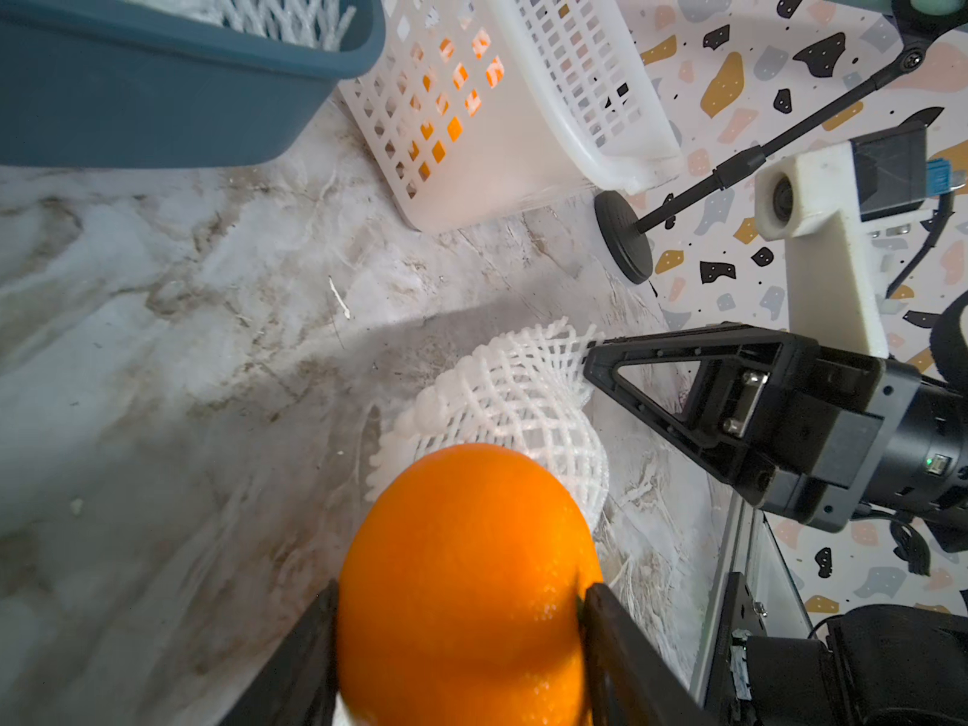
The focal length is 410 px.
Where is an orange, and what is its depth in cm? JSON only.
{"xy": [470, 568], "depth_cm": 7.9}
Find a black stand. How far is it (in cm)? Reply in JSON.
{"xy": [623, 230], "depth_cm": 45.9}
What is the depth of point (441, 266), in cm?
23.3
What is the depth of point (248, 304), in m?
0.147
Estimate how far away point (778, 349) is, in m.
0.165
